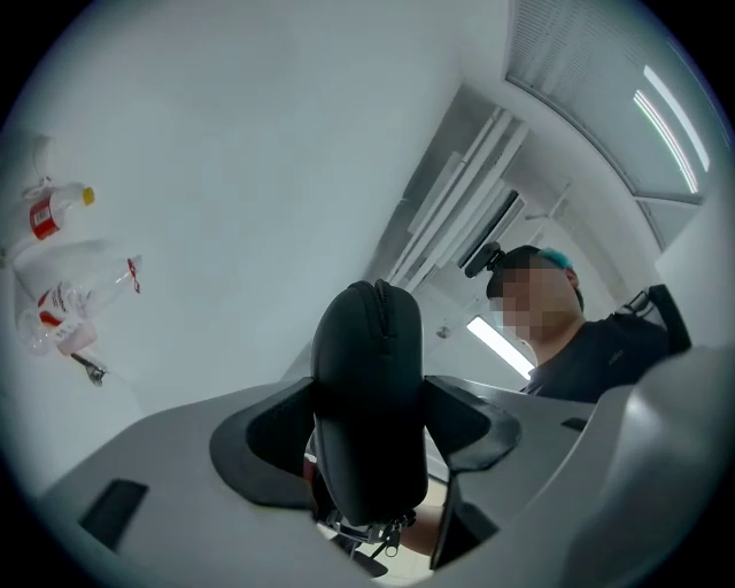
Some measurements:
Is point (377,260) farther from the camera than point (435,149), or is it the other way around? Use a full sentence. In terms of distance to the camera, between point (377,260) and point (435,149) the larger belongs to point (377,260).
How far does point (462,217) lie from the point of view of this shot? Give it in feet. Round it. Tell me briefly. The camera's distance to point (462,217) comes out to 4 ft.
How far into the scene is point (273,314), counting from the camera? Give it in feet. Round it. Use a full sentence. The estimated depth of point (273,314) from the camera is 3 ft.
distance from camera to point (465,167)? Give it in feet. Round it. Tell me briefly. Point (465,167) lies at roughly 4 ft from the camera.
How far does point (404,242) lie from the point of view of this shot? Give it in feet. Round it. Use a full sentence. The estimated depth of point (404,242) from the camera is 7 ft.
